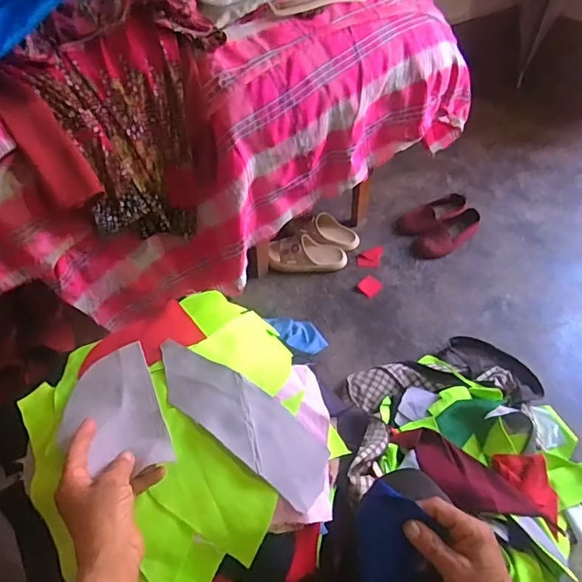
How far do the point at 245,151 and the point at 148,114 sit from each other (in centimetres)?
16.9

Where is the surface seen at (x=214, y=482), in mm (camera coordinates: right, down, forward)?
(-76, 190, 478)

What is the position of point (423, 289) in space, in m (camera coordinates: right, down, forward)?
(0.352, -0.003, 1.278)

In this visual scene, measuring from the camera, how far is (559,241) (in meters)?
1.408

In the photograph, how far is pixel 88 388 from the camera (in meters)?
0.519

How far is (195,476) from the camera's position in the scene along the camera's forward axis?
0.477 m

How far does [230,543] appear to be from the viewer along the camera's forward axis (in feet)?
1.524

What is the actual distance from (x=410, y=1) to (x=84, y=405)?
3.111 ft

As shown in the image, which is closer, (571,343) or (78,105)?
(78,105)

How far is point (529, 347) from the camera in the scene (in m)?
1.158

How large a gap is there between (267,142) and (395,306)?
22.66 inches

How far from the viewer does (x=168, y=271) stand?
996 mm

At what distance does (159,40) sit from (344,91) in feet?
1.074

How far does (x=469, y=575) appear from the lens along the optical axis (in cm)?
41.3

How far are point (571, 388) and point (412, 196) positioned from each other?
726 millimetres

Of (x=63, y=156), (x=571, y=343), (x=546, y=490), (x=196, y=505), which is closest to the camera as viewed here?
(x=196, y=505)

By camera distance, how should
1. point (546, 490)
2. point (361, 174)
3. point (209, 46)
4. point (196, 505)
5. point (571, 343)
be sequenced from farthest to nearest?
point (571, 343) > point (361, 174) > point (546, 490) > point (209, 46) > point (196, 505)

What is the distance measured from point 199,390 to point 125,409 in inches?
3.03

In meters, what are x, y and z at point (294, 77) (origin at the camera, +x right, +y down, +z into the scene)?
(0.006, -0.367, 0.829)

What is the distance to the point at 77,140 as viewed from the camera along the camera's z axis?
0.736 meters

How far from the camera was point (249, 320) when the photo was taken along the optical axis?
0.624 m

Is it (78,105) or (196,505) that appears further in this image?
(78,105)

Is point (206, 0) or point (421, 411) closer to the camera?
point (206, 0)
